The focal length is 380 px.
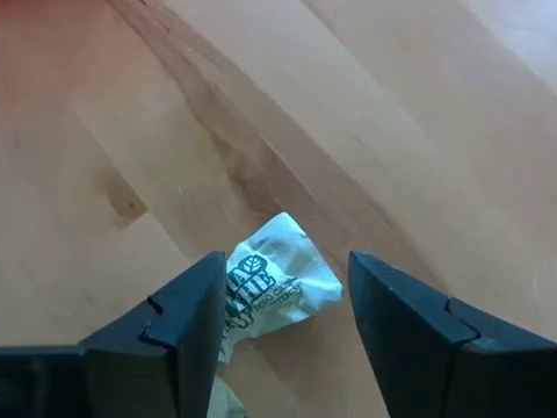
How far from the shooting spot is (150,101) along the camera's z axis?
12.9cm

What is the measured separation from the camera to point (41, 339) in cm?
11.3

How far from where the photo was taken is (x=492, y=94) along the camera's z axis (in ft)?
0.43

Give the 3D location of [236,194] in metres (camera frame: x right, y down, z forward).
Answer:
(-0.014, -0.005, 0.123)

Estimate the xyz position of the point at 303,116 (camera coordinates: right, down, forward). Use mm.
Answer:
(8, -31, 129)

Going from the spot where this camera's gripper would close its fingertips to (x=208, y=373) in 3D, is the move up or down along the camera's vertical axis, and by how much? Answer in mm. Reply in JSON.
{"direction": "down", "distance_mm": 19}

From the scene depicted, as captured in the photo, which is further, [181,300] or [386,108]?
[386,108]

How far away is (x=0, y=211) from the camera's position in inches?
4.73

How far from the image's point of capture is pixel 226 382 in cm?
11.3

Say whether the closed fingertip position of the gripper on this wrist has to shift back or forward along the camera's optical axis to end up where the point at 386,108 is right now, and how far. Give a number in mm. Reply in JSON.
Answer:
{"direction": "forward", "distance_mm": 20}

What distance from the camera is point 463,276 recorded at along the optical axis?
0.12m

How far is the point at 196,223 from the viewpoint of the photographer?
0.398ft

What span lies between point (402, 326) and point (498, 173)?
0.251 feet

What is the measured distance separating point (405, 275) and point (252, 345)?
0.05m

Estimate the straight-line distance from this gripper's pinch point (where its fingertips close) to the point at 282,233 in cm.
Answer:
1.3

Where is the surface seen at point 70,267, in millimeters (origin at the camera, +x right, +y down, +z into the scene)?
(-67, 19, 118)

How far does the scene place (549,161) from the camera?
0.419 feet

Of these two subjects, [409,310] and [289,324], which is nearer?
[409,310]

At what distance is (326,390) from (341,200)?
58mm

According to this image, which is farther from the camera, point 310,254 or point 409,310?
point 310,254

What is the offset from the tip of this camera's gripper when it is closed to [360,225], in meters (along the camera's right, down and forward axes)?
(0.021, -0.013, 0.013)

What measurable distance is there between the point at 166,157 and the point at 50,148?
40 mm

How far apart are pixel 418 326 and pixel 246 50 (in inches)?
4.16

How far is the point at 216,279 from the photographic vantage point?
8.6 centimetres

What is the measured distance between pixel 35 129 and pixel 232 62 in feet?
0.24
